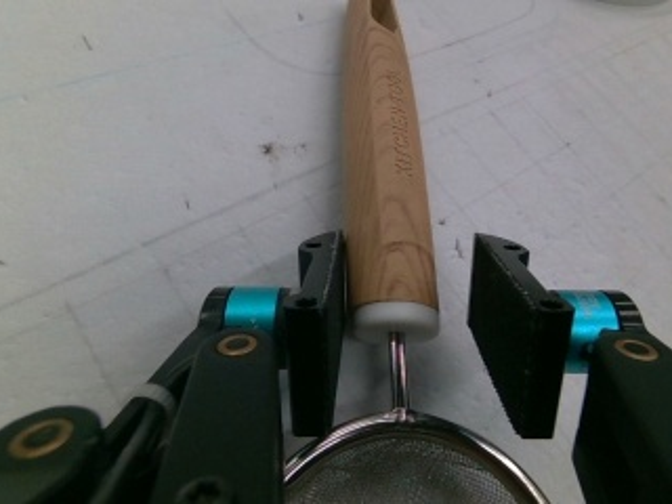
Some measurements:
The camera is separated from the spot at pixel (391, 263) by 3.4 inches.
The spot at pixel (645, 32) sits 8.4 inches from the camera.
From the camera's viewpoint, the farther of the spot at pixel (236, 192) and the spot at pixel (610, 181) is the spot at pixel (610, 181).
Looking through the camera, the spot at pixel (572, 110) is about 6.7 inches away.
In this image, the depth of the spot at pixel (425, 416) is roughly 3.2 inches.
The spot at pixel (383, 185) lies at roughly 3.7 inches from the camera.
